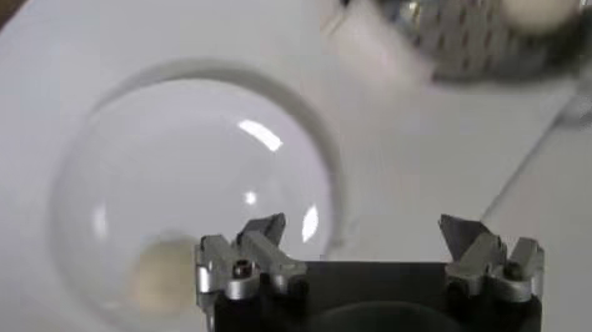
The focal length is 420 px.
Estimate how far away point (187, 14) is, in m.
0.463
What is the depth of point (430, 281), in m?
0.155
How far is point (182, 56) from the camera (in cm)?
46.6
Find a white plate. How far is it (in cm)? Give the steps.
Position in the image: (191, 160)
Endpoints: (70, 285), (294, 121)
Apparent span = √((294 - 70)² + (285 - 121)²) = 278 px
True span ≈ 32.1 cm
Depth = focal length · true span / apparent span = 420 · 32.1 / 278 = 48.5 cm
